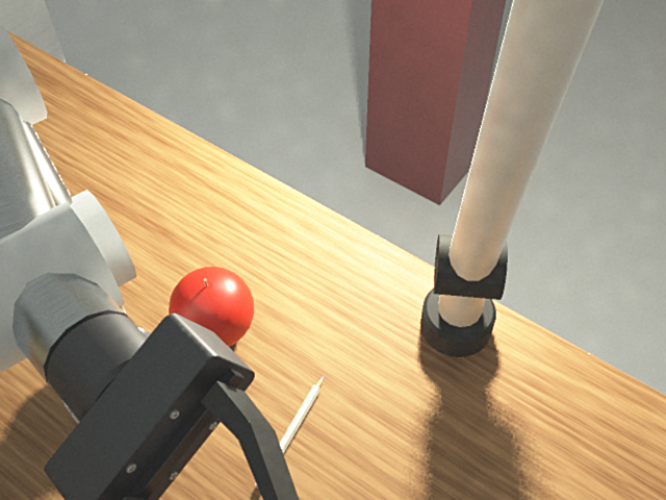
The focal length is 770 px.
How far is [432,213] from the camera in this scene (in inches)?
75.80

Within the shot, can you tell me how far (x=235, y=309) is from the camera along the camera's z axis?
70.9 centimetres

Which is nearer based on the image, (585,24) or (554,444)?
(585,24)

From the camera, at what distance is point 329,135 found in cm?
209.3

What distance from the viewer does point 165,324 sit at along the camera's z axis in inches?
15.87

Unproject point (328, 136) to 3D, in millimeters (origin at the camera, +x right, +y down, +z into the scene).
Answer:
(-13, -305, 2090)

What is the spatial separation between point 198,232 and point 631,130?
5.289 ft

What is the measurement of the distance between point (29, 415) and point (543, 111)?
53.7cm

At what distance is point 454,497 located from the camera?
663 millimetres

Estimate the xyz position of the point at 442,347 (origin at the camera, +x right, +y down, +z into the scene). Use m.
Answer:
(0.105, 0.093, 0.736)

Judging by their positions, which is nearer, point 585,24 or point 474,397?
point 585,24

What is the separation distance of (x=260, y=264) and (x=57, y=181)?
0.971 feet

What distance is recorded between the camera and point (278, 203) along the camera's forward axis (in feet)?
2.84

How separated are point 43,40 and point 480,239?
1.74 meters

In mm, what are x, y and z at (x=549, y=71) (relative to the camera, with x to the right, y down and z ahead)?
(112, -92, 396)

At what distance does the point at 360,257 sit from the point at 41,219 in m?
0.40

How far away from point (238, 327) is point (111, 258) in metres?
0.19

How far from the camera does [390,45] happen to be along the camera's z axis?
1.67m

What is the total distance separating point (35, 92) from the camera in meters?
0.53

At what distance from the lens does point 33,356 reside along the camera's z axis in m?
0.43
